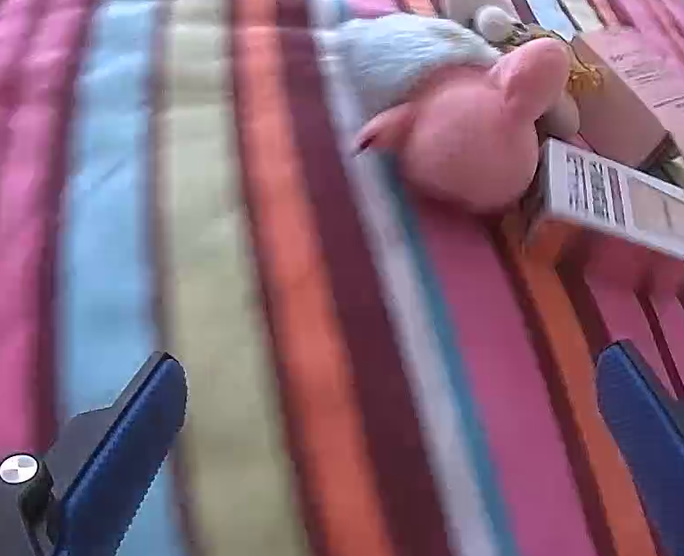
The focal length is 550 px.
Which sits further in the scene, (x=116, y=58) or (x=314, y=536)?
(x=116, y=58)

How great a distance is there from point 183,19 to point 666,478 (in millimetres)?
296

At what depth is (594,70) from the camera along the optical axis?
0.234 metres

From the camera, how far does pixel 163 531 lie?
0.146m

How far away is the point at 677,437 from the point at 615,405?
0.026 meters

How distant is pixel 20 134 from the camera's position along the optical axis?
214mm

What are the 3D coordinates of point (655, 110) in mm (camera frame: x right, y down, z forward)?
(148, -77, 218)

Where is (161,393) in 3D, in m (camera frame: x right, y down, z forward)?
(-0.039, 0.026, 0.112)

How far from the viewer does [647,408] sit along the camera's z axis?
0.090 m

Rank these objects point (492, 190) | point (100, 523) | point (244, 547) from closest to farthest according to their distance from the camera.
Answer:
point (100, 523) < point (244, 547) < point (492, 190)

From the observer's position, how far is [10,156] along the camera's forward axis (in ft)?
0.680

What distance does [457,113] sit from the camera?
0.642ft

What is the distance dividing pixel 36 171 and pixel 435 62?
177 mm

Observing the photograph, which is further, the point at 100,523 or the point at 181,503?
the point at 181,503

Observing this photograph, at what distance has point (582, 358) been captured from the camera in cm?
19.5

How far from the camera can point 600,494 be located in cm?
16.8

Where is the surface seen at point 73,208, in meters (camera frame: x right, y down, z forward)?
(-0.108, -0.025, 0.198)

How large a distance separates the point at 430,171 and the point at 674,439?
0.146 m

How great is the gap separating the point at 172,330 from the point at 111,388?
1.16 inches

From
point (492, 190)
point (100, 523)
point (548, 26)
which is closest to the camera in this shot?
point (100, 523)

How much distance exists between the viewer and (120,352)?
0.174 metres

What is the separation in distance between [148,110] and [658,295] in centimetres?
24.3

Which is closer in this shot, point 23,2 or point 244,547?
point 244,547
